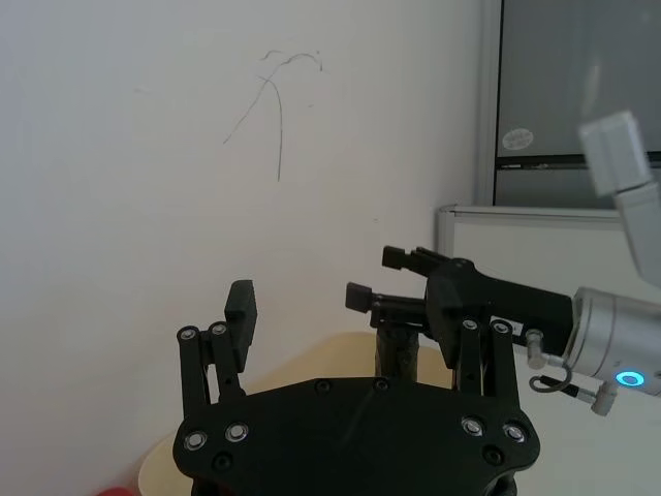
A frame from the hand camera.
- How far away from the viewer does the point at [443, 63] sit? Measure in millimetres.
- 790 mm.
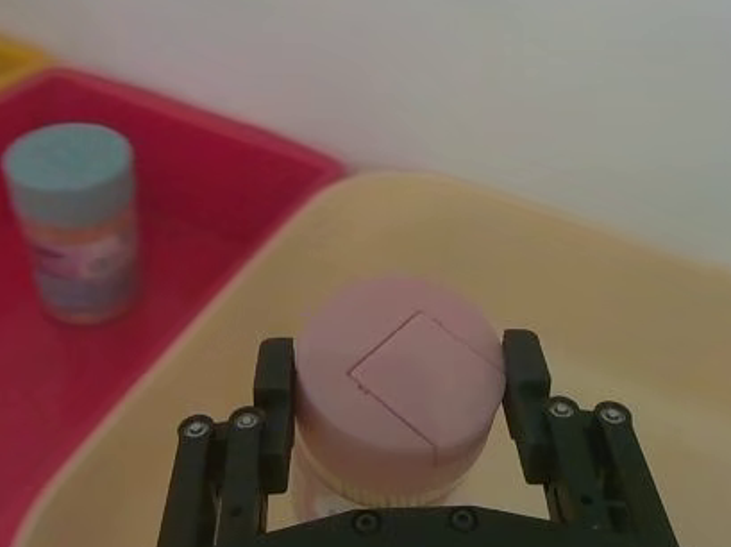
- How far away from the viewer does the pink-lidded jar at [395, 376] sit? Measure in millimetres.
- 164 mm.
